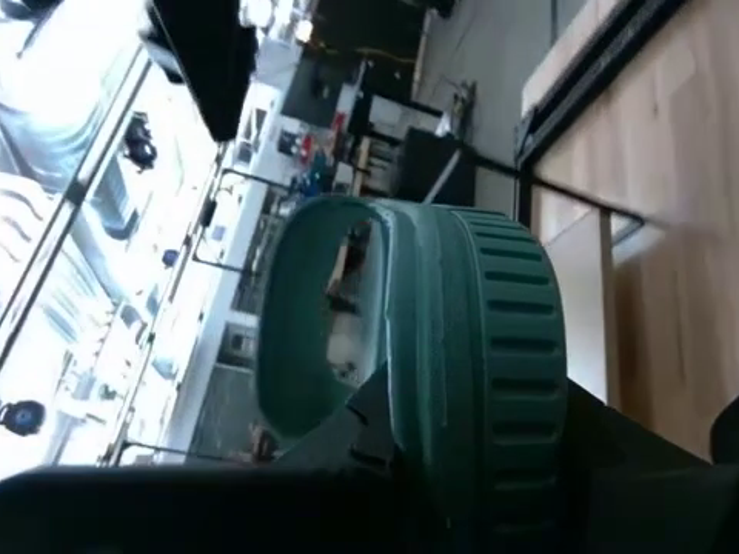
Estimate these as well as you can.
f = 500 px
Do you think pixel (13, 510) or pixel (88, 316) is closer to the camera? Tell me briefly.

Pixel (13, 510), it seems.

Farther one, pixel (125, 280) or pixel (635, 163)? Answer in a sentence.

It's pixel (125, 280).

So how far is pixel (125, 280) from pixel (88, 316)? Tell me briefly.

Roughly 36 centimeters in a straight line.

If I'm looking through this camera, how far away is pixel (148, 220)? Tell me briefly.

About 413 centimeters.

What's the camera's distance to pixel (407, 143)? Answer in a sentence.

I'd estimate 377 centimeters.

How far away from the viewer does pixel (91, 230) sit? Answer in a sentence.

It's 382 centimeters away.

